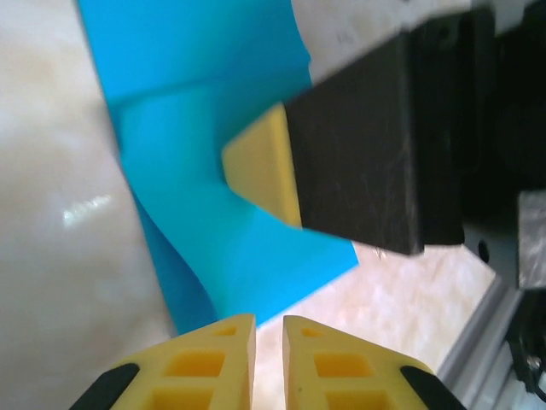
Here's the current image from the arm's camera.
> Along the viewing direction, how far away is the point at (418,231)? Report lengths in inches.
Somewhere near 3.4 in.
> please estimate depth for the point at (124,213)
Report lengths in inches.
Around 4.2 in.
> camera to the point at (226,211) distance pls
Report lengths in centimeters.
I'd estimate 12.8 cm.
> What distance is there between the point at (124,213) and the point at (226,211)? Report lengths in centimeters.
Roughly 3.7 cm.
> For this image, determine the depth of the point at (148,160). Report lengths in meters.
0.111 m, roughly.
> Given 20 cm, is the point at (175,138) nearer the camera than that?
yes
